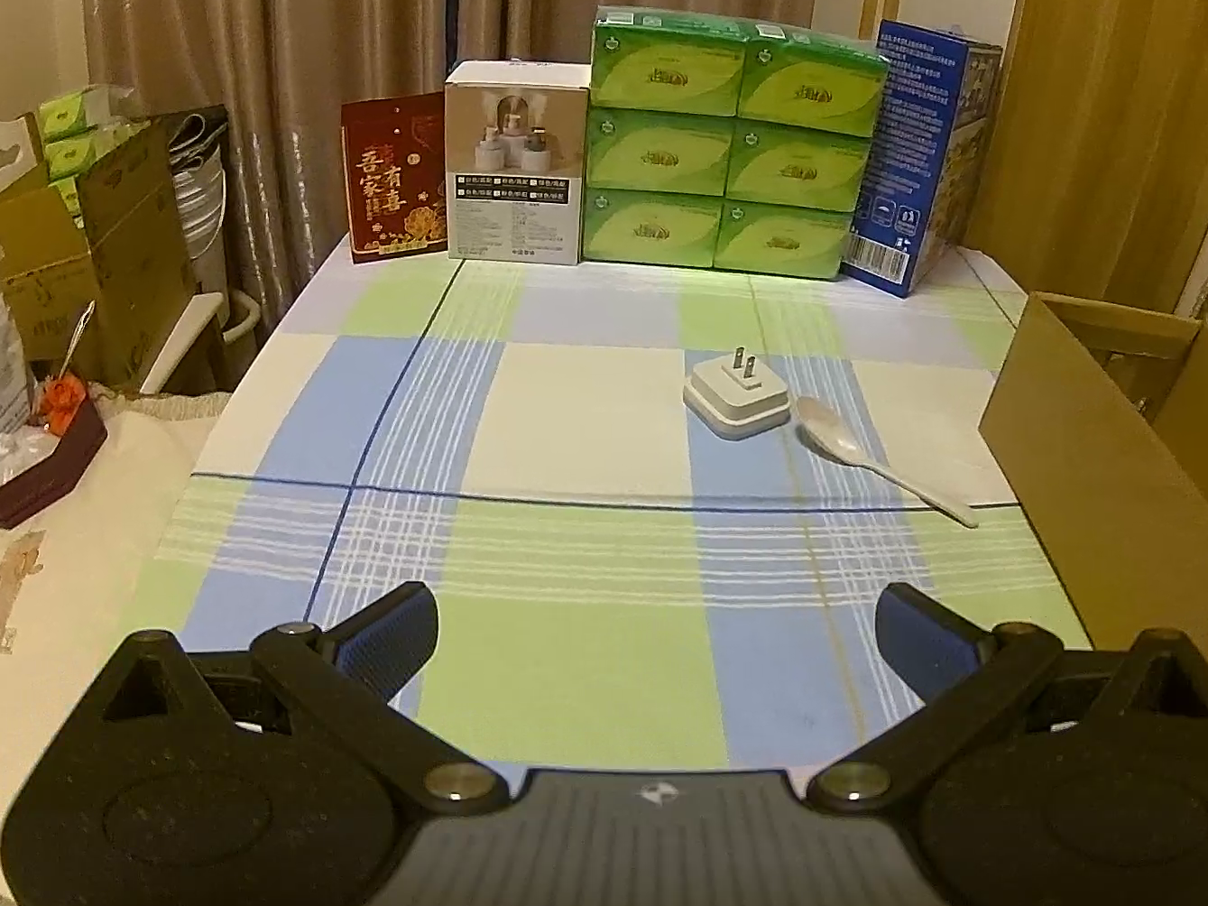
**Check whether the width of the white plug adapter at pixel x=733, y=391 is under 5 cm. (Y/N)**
N.

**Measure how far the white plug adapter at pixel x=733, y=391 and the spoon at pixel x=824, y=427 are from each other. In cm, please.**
About 7 cm.

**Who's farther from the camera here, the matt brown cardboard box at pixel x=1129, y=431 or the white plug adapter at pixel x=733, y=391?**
The white plug adapter.

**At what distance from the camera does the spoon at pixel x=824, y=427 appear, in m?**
About 0.47 m.

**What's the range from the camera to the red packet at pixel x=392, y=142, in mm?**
About 553 mm.

